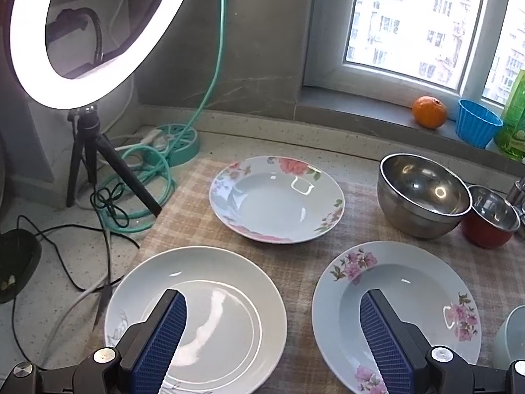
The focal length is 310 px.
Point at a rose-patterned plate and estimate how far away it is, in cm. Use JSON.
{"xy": [276, 199], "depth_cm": 44.3}
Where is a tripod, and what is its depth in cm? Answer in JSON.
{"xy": [90, 125], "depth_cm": 33.1}
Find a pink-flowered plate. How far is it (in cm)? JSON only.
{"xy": [426, 297], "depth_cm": 32.4}
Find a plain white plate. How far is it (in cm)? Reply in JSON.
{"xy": [200, 324], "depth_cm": 29.6}
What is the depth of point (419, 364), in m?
0.071
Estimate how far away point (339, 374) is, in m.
0.245
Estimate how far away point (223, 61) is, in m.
0.535
